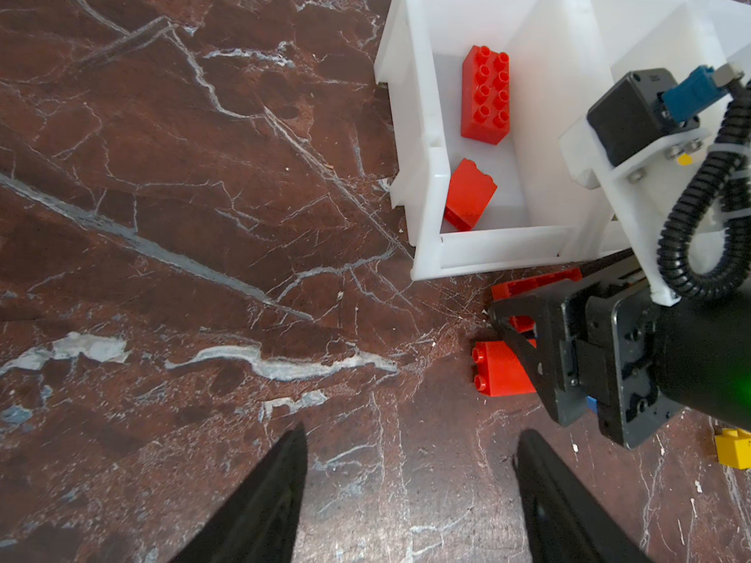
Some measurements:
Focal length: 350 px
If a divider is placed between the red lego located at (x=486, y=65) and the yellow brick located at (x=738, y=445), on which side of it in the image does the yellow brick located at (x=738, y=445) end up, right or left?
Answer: right
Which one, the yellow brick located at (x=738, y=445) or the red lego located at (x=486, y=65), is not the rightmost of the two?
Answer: the red lego
